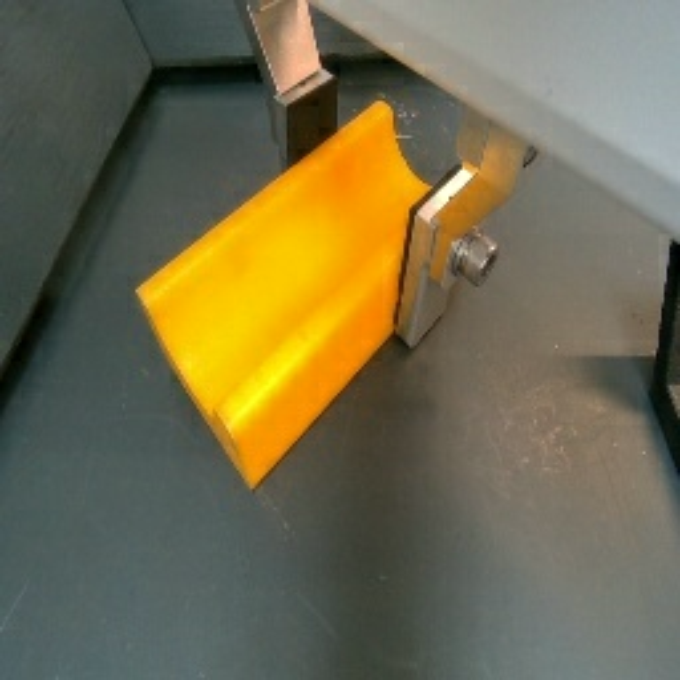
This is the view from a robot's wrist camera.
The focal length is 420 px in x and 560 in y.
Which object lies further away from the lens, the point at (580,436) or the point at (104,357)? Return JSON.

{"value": "point at (104,357)"}

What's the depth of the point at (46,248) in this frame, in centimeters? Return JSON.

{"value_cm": 15.4}

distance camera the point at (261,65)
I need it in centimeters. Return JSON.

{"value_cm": 12.5}

